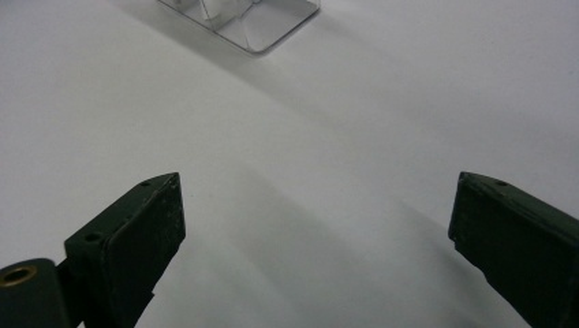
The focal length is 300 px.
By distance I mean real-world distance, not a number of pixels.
line length the point at (489, 245) to the point at (396, 166): 5.6 cm
line length the point at (411, 253) to the point at (572, 181): 6.9 cm
line length the point at (88, 32) to the point at (467, 58): 25.3 cm
lens-to-point at (396, 166) distance: 12.7 cm
the point at (411, 253) farther than the point at (489, 245) by: 3.3 cm
the point at (467, 58) z distance from camera: 15.3 cm
camera range to the point at (88, 32): 21.7 cm
the point at (572, 181) depth (from camera): 11.3 cm
